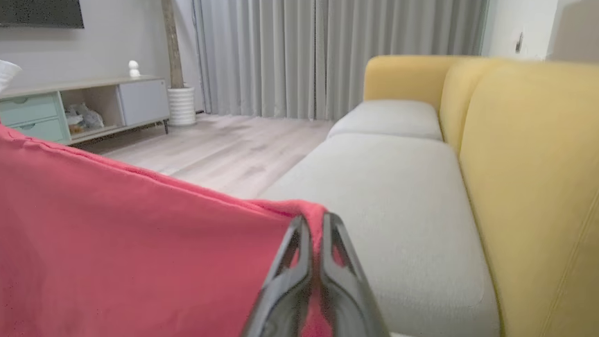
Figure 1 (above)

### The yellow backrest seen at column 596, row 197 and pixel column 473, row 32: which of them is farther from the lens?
pixel column 473, row 32

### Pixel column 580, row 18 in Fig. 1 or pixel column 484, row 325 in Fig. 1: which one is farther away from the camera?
pixel column 580, row 18 in Fig. 1

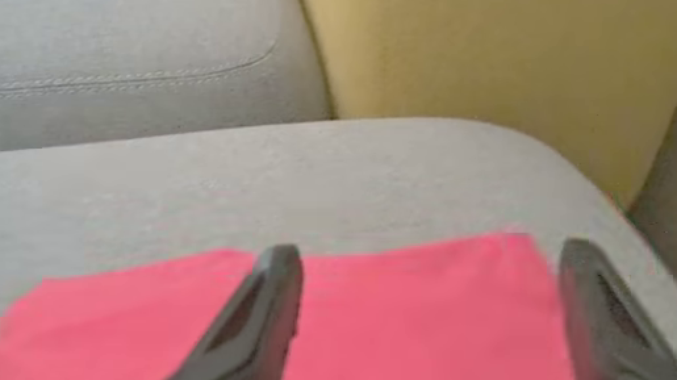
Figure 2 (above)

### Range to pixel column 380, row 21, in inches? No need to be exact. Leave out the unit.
18

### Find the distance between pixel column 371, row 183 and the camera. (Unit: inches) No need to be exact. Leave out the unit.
13

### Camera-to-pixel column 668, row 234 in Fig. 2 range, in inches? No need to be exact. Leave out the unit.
24

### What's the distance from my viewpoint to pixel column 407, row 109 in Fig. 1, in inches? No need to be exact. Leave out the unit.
83

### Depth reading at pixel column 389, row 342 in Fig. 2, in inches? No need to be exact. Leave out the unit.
9

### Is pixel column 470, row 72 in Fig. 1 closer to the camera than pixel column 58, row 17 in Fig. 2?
No

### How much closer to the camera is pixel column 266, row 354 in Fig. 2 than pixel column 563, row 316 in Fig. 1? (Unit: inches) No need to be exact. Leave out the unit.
13

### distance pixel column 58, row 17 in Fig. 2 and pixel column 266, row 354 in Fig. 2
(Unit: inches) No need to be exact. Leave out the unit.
19

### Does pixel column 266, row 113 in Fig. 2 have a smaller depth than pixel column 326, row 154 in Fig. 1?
Yes

